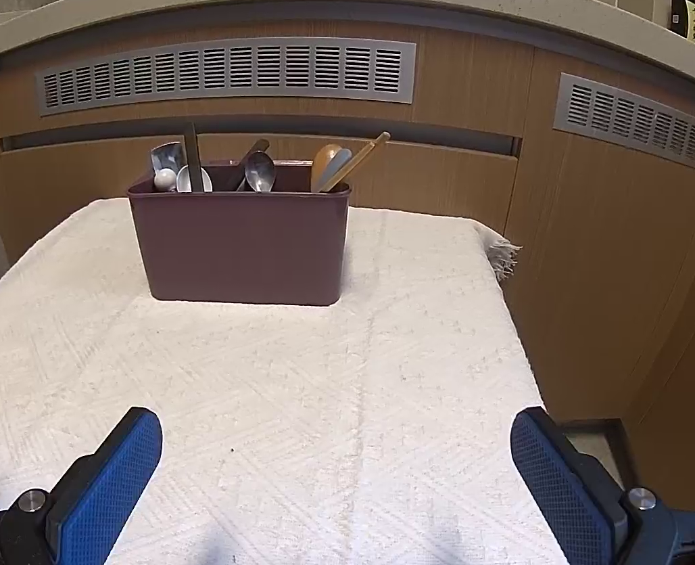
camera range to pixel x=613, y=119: 45.8 cm
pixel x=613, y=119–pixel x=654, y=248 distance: 23.0 cm
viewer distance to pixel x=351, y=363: 30.6 cm
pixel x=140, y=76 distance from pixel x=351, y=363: 49.3 cm
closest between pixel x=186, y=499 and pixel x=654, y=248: Pixel x=186, y=499
